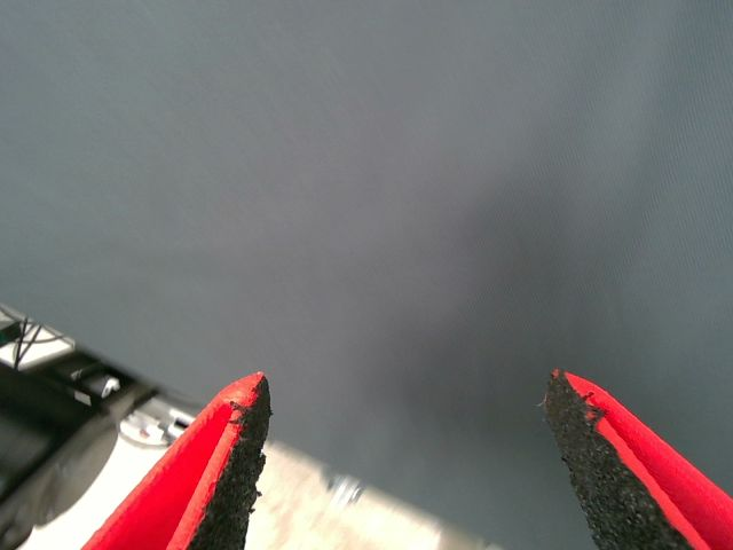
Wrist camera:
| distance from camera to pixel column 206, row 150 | 0.18 m. |
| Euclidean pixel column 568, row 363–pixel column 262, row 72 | 0.18 m. |
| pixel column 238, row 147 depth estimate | 0.18 m. |
